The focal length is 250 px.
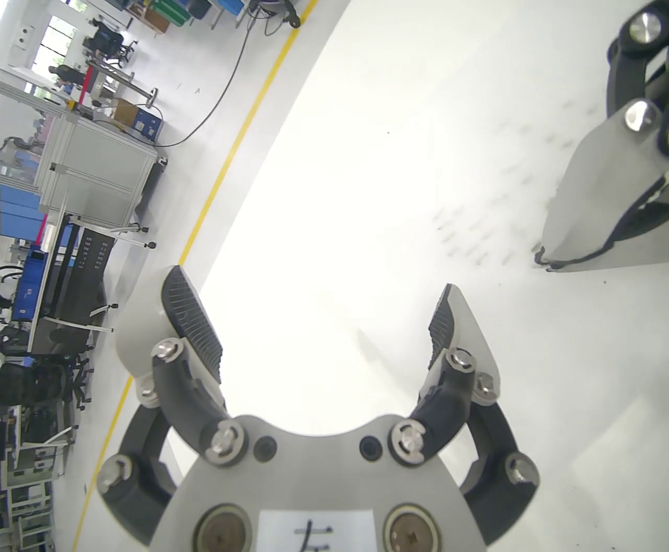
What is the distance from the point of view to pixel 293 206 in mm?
308

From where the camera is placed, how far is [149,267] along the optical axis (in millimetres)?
2428

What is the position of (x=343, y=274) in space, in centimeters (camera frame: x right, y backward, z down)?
(1.8, -25.5, -0.1)

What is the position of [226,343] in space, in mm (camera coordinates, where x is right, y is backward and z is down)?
(-137, -344, 94)

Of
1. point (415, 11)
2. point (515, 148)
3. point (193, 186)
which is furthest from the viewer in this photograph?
point (193, 186)

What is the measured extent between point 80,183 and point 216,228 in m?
1.762

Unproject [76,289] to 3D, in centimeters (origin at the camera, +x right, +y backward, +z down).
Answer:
(-251.8, -237.7, 13.4)

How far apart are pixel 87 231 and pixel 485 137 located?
311.7 cm

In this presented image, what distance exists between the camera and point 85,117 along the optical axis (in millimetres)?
2090

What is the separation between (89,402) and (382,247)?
4650 mm

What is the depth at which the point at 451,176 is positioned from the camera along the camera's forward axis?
20.7 centimetres

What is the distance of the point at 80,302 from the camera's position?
246.0cm

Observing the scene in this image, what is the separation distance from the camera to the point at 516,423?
16.3cm

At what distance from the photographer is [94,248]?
2.311 meters

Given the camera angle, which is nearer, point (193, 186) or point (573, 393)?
point (573, 393)

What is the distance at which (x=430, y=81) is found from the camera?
0.749 feet

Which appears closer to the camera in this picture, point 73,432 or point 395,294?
point 395,294

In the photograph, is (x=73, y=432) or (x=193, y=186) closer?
(x=193, y=186)

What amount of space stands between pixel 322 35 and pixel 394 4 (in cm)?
159.2

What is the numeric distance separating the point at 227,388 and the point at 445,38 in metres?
0.466

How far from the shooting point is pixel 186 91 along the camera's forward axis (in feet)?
8.767

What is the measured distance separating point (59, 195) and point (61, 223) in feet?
1.845

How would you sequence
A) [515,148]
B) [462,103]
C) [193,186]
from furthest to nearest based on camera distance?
[193,186] → [462,103] → [515,148]
